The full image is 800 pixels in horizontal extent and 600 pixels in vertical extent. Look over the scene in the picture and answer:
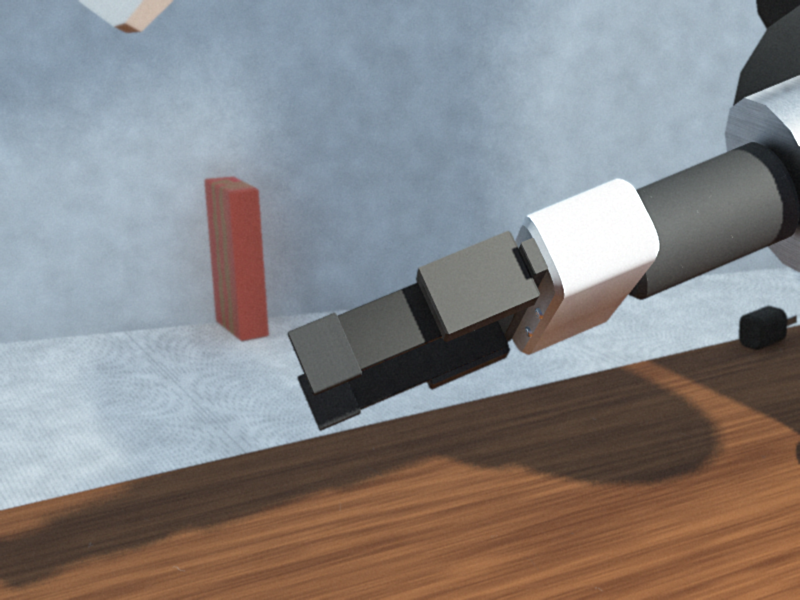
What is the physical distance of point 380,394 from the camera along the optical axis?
0.60 m

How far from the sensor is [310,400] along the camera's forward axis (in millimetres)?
602

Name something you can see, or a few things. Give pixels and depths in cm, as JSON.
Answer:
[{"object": "plug", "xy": [764, 327], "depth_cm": 100.2}]

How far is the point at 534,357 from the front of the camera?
2785mm

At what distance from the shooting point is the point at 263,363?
110.69 inches

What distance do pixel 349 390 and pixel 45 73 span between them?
2.42 metres

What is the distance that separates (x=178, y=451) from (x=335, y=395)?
184.3 centimetres

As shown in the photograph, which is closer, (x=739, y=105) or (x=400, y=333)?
(x=400, y=333)

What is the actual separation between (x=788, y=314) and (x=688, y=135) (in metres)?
0.50

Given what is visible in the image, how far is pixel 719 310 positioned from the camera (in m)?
3.03

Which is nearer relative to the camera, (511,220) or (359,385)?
(359,385)

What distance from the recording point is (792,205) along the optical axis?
569 millimetres

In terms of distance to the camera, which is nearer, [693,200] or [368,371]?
[693,200]

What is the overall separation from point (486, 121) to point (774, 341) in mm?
2099

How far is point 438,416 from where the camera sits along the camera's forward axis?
91.3 cm

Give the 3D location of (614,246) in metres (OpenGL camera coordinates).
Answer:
(0.083, 0.021, -0.514)

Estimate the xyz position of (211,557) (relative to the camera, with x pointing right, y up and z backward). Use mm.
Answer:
(-104, -142, -735)

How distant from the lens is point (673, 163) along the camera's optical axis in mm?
3187
